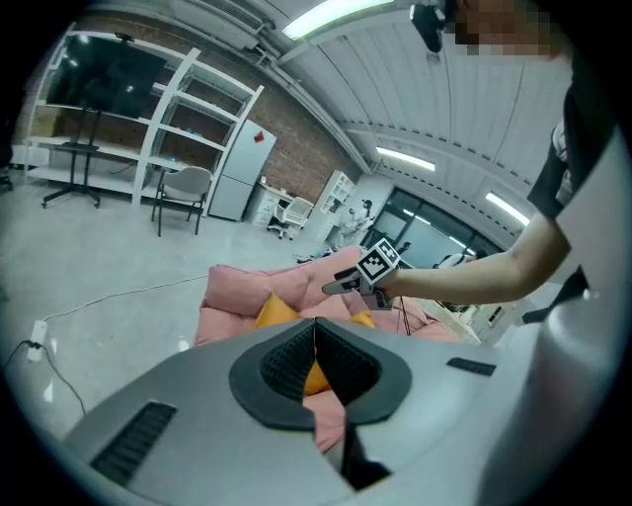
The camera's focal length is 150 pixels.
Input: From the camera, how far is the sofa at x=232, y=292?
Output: 0.50 m
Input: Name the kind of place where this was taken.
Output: A large indoor room with shelving and seating
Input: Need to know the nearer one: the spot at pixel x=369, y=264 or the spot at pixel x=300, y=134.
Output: the spot at pixel x=369, y=264
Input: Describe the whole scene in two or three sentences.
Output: A wide fisheye view shows a spacious room with a shiny pale floor, a brick wall and a white corrugated ceiling with strip lights. A pink sofa with yellow cushions sits just beyond the grey gripper in the foreground, and a person on the right reaches out an arm with a device bearing a black-and-white marker. White shelves, a large dark screen on a stand, a fridge and chairs stand further back.
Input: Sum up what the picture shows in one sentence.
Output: A person holds out a device with a square black-and-white marker over a pink sofa in a large room, seen past a grey gripper with dark jaws.
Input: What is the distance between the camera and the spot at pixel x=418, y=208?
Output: 3.77 m
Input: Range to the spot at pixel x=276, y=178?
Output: 2.97 m
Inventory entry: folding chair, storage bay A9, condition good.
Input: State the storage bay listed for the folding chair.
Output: Bay A9
